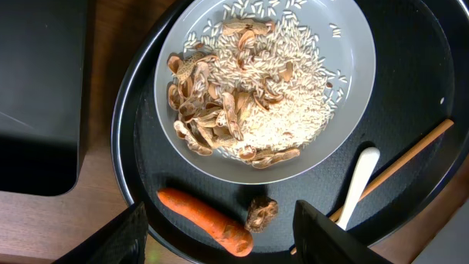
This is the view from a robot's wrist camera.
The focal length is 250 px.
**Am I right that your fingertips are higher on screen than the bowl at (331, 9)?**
No.

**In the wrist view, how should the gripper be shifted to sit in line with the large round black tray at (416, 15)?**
The move is 6.6 inches to the right and 2.5 inches up.

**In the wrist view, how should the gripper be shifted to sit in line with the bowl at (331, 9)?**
The move is 3.4 inches to the right and 2.7 inches up.

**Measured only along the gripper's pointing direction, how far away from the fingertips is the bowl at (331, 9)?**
Close to 5.7 inches.

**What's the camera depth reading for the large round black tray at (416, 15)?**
The large round black tray at (416, 15) sits about 8.4 inches away.

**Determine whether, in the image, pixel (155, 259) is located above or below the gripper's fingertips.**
In the image, pixel (155, 259) is below the gripper's fingertips.

